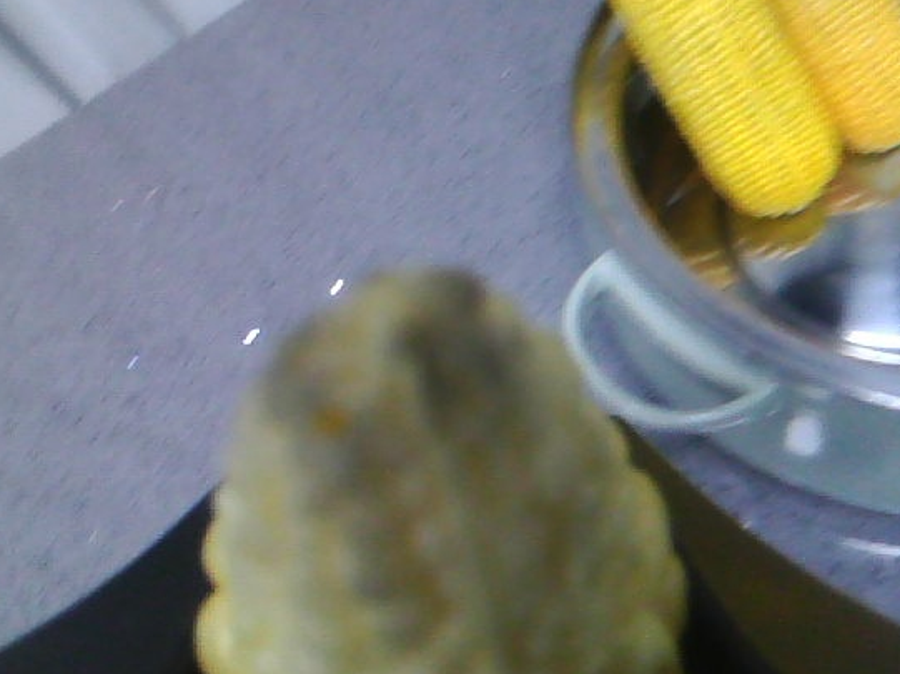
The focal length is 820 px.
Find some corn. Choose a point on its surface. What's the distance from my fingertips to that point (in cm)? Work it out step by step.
Where the fingertips would meet: pixel (442, 472), depth: about 12.0 cm
Corn: pixel (689, 4), depth: about 29.8 cm
Ahead = object depth - fingertip depth = 29.8 - 12.0 = 17.8 cm
Right of the fingertips: about 8.9 cm
Down from the fingertips: about -12.5 cm
Distance = sqrt(ahead^2 + right^2 + down^2) = sqrt(17.8^2 + 8.9^2 + (-12.5)^2) = 23.5 cm
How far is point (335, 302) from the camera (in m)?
0.448
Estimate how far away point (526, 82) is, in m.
0.509
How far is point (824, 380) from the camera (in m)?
0.242
